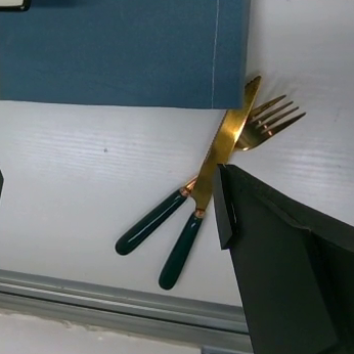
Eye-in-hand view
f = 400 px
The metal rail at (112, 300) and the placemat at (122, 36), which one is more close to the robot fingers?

The placemat.

